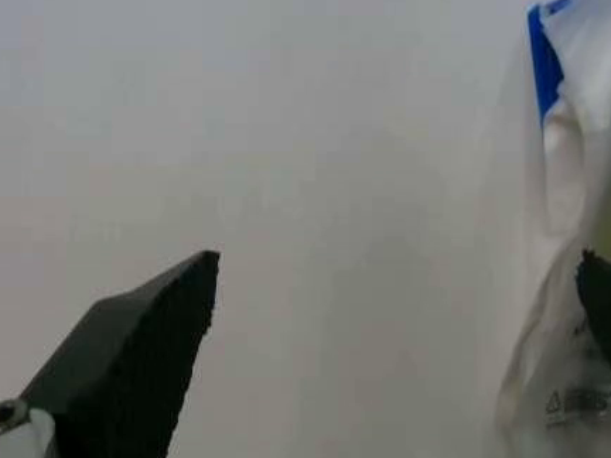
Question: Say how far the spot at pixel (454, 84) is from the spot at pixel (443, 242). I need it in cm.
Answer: 11.0 cm

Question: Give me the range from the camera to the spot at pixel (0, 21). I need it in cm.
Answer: 44.6 cm

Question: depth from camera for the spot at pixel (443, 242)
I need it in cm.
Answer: 43.1 cm

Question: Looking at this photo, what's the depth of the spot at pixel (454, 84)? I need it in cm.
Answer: 41.3 cm

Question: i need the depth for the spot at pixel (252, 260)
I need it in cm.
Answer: 45.3 cm

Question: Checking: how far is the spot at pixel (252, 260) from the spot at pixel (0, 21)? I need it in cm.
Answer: 26.9 cm

